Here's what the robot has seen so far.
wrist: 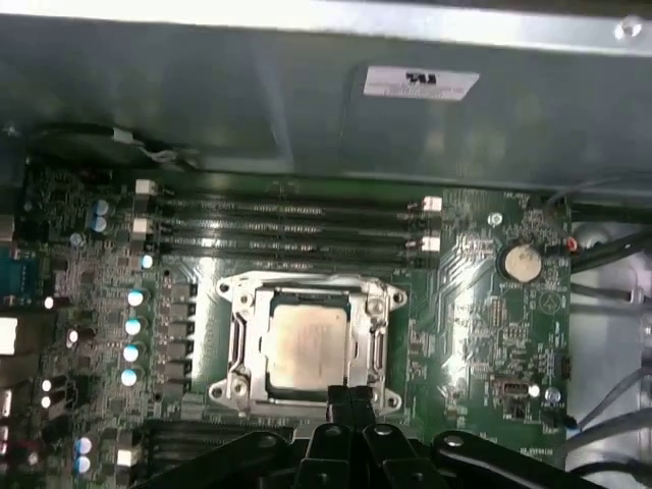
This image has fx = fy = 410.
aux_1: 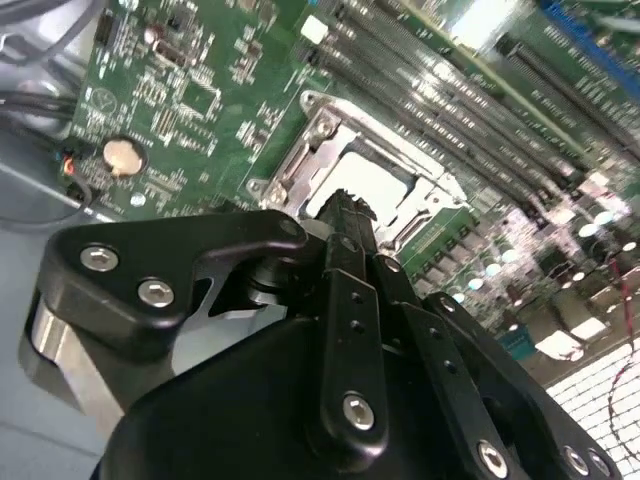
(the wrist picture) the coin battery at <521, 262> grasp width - 0.024 m
